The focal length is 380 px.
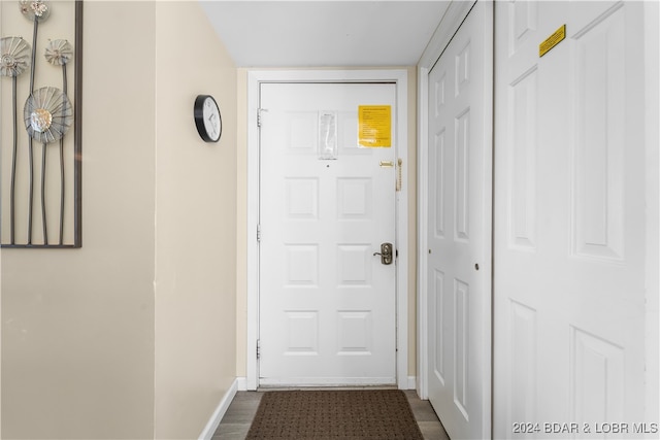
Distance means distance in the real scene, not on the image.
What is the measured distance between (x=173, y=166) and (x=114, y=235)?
0.35m

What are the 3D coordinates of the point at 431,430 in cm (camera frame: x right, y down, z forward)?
(54, 112, 204)

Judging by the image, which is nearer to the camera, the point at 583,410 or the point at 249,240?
the point at 583,410

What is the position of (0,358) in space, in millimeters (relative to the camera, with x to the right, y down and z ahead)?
(-1198, 502, 1392)

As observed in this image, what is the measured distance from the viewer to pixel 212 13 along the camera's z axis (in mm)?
1899

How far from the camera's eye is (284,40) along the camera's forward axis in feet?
7.13

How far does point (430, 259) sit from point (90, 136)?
1801mm

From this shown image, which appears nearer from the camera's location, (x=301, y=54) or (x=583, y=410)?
(x=583, y=410)

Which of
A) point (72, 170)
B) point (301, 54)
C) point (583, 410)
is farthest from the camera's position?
point (301, 54)

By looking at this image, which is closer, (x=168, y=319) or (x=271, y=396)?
(x=168, y=319)

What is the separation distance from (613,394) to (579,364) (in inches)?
4.8

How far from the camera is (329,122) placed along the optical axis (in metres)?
2.55

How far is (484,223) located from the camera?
152 cm

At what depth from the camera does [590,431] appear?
986 mm

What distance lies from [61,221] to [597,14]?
1.75m

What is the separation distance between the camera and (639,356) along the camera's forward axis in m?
0.82

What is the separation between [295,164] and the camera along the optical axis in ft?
8.36

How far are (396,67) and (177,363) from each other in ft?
7.02

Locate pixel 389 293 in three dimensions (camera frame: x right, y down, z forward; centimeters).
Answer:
(40, 49, 256)

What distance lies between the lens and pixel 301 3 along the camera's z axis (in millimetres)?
1806

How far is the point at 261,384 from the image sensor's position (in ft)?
8.40

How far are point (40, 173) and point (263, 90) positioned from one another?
4.95 feet

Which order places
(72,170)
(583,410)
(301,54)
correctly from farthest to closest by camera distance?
1. (301,54)
2. (72,170)
3. (583,410)
